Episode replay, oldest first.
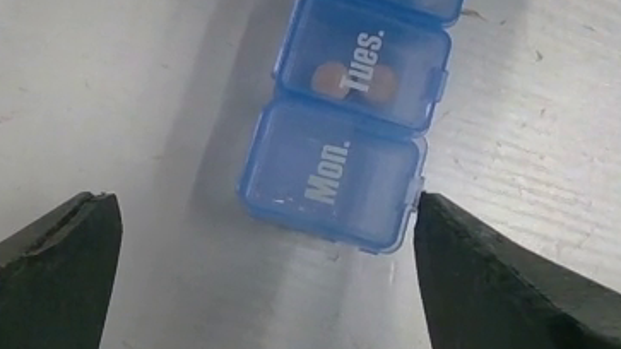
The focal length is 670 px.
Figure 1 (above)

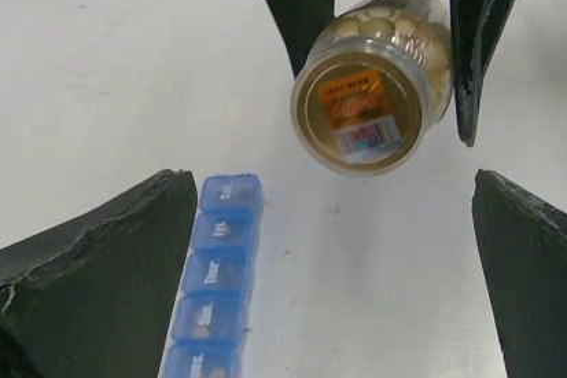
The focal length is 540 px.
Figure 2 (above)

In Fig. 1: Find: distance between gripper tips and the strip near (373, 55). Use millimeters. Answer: 45 millimeters
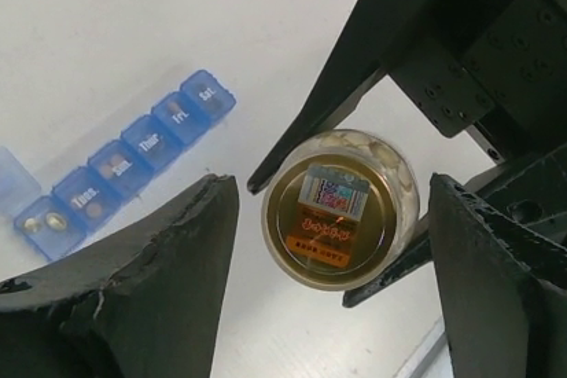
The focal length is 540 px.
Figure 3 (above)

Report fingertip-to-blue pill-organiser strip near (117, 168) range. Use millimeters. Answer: 263 millimeters
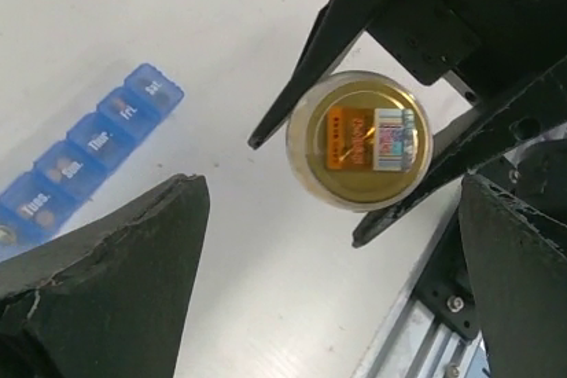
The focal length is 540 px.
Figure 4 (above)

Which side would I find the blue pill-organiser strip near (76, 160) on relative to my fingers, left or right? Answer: left
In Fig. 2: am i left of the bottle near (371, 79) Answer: yes
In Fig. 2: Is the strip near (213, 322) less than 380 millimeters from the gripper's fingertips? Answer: yes
